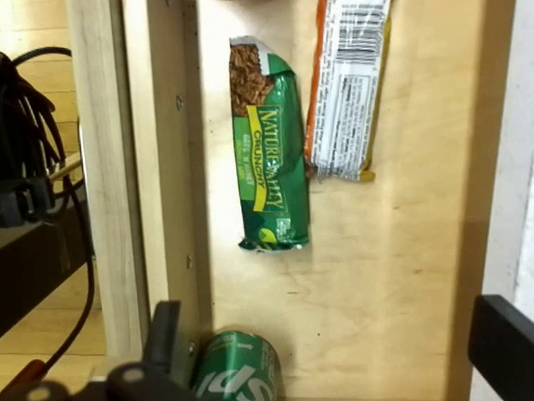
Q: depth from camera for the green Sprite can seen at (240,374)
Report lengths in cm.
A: roughly 33.8 centimeters
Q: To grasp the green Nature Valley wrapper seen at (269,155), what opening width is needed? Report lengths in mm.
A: roughly 43 millimeters
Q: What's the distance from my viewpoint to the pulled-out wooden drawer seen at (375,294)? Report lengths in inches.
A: roughly 14.9 inches
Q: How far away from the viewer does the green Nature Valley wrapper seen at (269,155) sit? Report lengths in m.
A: roughly 0.323 meters
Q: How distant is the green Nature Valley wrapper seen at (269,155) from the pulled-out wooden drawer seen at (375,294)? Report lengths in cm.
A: roughly 13.1 centimeters
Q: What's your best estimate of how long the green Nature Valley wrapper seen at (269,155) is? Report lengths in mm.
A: roughly 122 millimeters
